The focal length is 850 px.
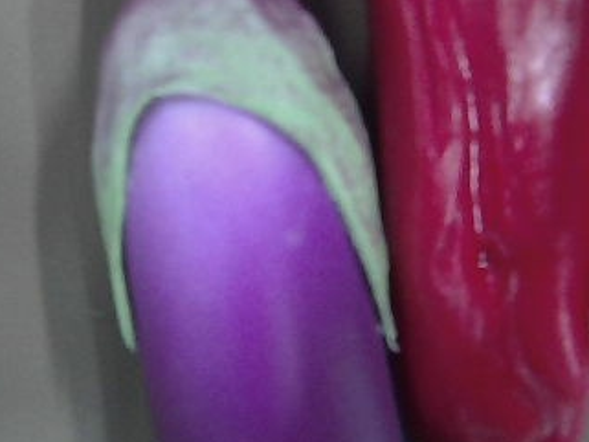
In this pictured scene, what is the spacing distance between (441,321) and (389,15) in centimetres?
4.4

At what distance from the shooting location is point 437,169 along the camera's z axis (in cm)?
11.9

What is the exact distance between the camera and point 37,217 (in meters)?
0.13

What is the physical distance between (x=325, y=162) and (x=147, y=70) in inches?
1.01

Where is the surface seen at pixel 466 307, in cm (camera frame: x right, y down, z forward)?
(2.4, 1.2, 12.7)

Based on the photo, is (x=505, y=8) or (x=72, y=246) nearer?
(x=505, y=8)

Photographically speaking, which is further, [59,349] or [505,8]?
[59,349]

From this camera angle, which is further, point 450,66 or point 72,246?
point 72,246

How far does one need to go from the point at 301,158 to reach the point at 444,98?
0.85 inches

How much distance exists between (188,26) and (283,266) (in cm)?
3.3

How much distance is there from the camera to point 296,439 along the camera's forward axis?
4.50 inches

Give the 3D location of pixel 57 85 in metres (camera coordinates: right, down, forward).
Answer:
(-0.037, -0.021, 0.130)

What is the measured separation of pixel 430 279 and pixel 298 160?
0.03 metres

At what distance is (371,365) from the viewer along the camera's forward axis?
12.2cm

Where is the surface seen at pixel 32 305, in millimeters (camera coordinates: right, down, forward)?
(-43, 14, 138)

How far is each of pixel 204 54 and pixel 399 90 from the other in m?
0.03

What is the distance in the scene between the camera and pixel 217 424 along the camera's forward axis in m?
0.11

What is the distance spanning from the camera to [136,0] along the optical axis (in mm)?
107

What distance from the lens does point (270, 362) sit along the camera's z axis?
112 millimetres

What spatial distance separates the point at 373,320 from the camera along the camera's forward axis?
0.409 ft

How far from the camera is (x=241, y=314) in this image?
0.11 m
